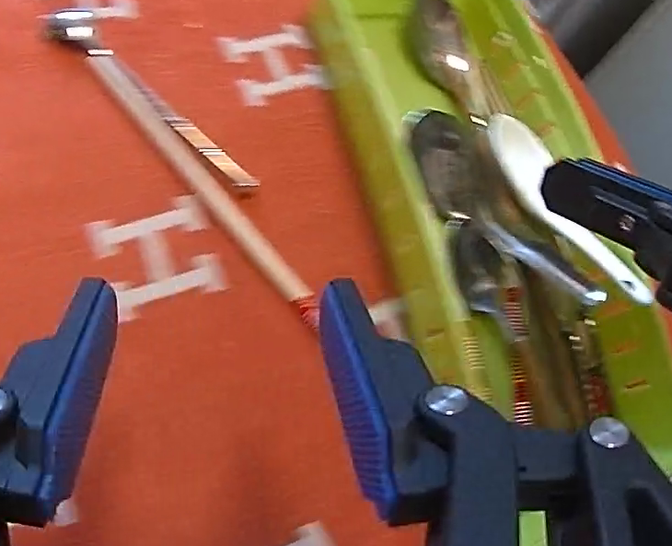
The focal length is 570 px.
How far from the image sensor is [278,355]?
236 millimetres

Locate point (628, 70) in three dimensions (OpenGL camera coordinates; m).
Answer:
(0.402, 0.237, -0.654)

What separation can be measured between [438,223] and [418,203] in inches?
1.90

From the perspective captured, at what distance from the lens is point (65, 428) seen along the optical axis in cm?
7.7

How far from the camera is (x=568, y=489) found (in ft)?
0.260

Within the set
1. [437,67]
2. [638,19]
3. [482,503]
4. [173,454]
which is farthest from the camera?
[638,19]

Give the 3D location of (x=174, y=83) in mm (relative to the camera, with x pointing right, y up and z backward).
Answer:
(-78, 91, -257)

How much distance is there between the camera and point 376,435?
0.274ft

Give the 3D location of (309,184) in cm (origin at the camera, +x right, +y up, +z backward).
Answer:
(-1.2, 4.1, -26.5)

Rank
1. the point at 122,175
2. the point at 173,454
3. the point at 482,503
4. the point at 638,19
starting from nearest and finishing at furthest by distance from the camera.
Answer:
the point at 482,503, the point at 173,454, the point at 122,175, the point at 638,19

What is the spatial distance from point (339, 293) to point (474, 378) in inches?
4.56

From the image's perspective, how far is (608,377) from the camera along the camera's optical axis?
27.3 centimetres

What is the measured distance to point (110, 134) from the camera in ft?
0.784

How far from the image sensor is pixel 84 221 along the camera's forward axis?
22.4cm

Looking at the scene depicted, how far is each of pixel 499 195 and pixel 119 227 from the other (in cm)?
18.2

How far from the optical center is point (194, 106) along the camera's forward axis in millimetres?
257

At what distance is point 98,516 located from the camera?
19.4 centimetres

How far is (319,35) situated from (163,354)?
181 mm

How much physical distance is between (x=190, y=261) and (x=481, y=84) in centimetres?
19.3

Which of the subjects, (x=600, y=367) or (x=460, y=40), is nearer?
(x=600, y=367)

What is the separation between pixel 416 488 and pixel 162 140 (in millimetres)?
211

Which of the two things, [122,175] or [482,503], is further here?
[122,175]

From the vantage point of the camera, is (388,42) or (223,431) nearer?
(223,431)
